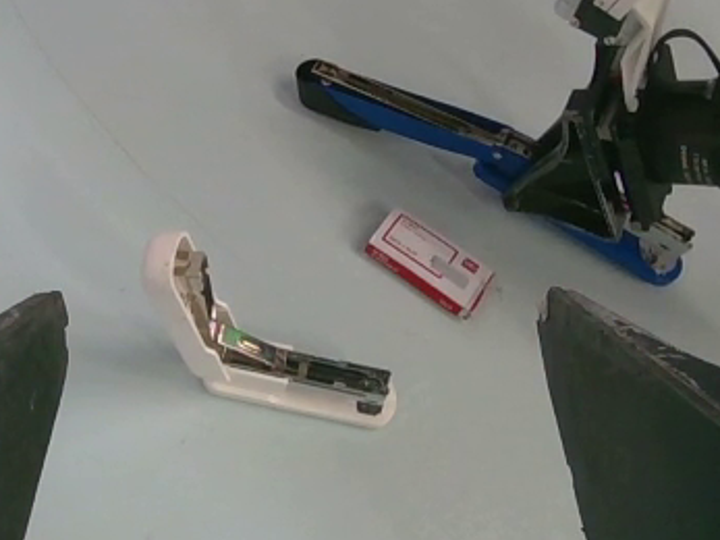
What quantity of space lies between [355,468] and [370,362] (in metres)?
0.061

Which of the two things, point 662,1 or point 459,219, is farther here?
point 459,219

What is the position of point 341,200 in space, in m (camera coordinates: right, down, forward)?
(-0.012, -0.044, 0.508)

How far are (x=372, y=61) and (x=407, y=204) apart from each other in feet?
0.416

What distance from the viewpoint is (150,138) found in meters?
0.488

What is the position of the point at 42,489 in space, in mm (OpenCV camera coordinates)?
(-145, 99, 366)

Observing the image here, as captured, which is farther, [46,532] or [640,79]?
[640,79]

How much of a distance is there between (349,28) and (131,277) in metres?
0.270

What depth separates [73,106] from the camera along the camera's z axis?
48.3 cm

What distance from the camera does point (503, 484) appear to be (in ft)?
1.452

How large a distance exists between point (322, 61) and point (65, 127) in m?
0.173

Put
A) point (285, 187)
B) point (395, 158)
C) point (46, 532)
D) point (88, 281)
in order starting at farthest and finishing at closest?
point (395, 158), point (285, 187), point (88, 281), point (46, 532)

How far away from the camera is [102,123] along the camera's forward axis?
48.3cm

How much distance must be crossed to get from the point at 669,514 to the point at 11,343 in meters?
0.098

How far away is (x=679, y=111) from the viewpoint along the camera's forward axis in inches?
16.55

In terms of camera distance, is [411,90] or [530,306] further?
[411,90]

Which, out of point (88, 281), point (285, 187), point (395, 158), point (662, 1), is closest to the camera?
point (662, 1)

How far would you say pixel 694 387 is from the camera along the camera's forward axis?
0.333ft

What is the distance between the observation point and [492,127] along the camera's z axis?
1.703 ft

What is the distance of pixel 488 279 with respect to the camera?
1.636ft

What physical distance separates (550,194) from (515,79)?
0.159 m

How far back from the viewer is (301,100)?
1.763ft

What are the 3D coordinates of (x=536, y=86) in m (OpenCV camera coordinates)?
(0.134, -0.141, 0.621)
